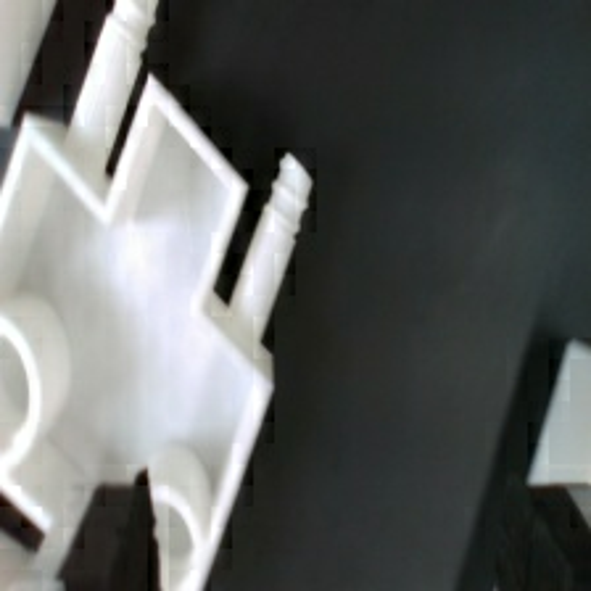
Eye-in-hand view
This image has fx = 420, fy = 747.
* **the white post seen at x=273, y=241 depth (from camera) (cm):** 16.4
* **object width the white post seen at x=273, y=241 (cm):** 1.4
